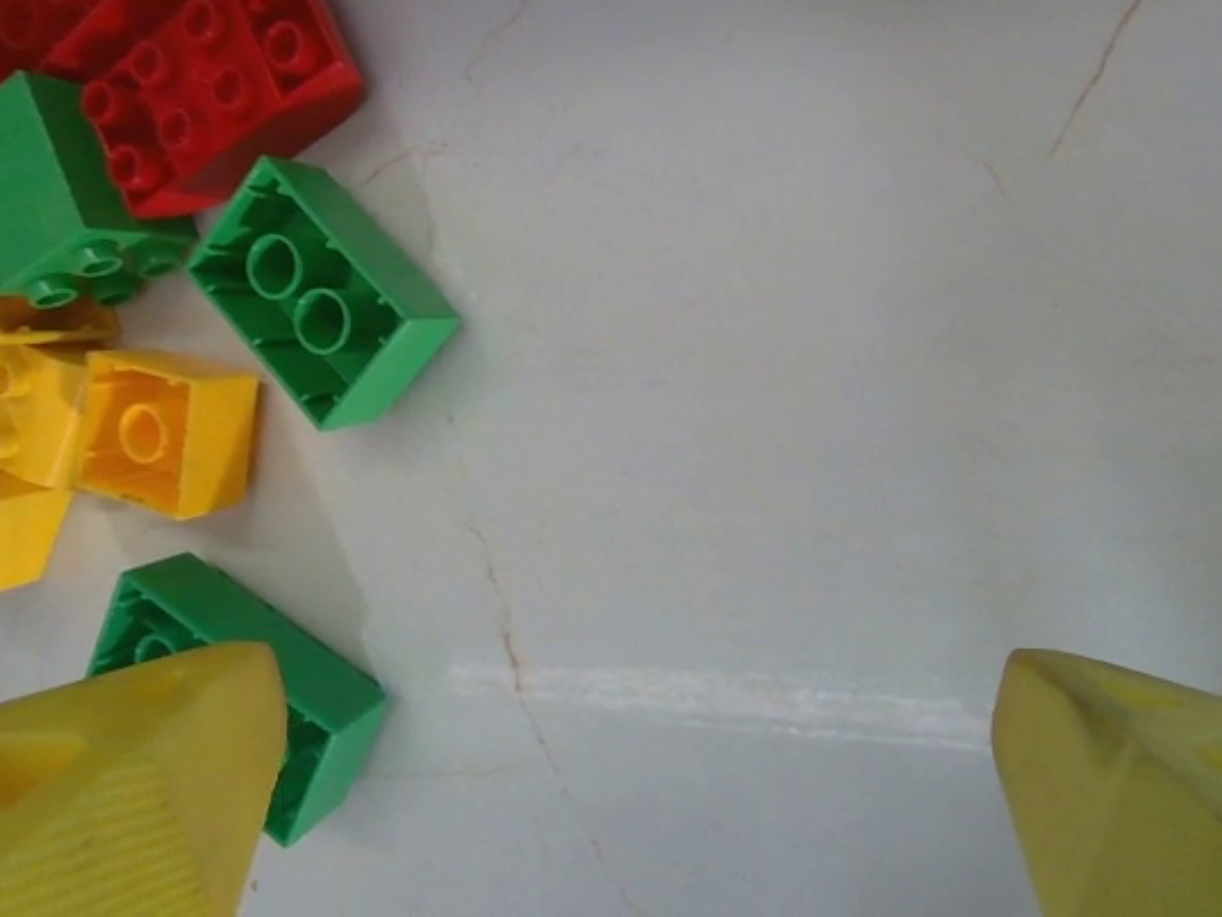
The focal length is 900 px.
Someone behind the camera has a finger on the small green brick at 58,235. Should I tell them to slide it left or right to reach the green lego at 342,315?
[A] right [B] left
A
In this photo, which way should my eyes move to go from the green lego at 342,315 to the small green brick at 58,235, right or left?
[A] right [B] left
B
